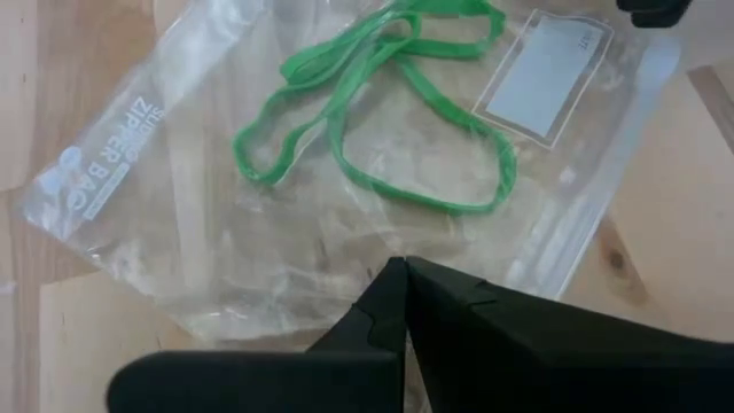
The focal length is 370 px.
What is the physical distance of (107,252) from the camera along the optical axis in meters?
0.120

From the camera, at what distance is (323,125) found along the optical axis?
12.8 cm

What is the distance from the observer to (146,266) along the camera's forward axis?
12.0 centimetres

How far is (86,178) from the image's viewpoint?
12.5 centimetres

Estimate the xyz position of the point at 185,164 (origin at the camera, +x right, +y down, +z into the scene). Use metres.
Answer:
(-0.063, -0.015, 0.126)

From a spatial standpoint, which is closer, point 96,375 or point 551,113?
point 96,375

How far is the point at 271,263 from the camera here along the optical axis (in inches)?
4.74

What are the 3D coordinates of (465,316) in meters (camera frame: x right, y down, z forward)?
(0.018, 0.020, 0.070)

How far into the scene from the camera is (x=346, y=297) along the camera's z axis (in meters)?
0.115

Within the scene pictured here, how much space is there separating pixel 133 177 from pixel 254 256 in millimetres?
50

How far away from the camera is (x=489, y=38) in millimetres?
137

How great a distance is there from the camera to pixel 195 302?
0.118 metres

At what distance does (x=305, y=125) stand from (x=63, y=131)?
87 millimetres

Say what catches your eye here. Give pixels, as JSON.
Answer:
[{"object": "green rubber bands", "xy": [379, 103]}]

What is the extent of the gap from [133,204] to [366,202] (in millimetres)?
78

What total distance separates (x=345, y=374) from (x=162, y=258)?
0.107 metres
